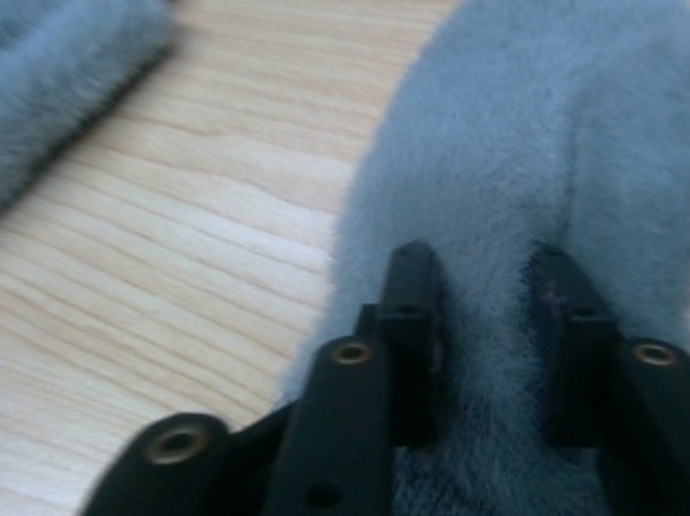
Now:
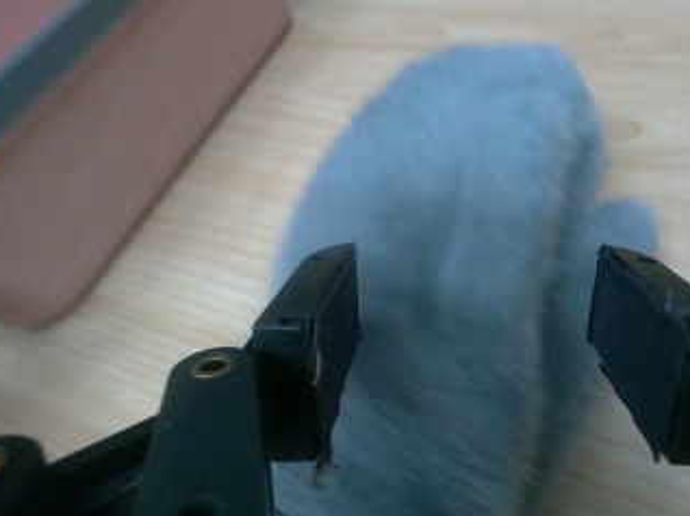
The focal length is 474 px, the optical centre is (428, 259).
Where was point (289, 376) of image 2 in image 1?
on the gripper
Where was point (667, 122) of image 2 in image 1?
out of view
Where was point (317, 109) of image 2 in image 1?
out of view
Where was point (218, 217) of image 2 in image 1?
out of view
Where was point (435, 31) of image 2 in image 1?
out of view
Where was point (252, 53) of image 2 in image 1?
out of view
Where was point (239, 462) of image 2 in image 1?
on the gripper
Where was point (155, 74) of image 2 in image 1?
out of view
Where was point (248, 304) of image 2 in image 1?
out of view
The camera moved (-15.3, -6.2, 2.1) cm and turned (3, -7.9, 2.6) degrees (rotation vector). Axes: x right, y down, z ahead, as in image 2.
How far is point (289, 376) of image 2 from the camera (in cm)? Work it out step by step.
Same point in image 1: it moves with the camera, so can't triangulate
Depth ~ 7.2 cm
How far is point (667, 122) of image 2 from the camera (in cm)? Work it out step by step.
Same point in image 1: out of view, so can't triangulate
Depth ~ 20.6 cm
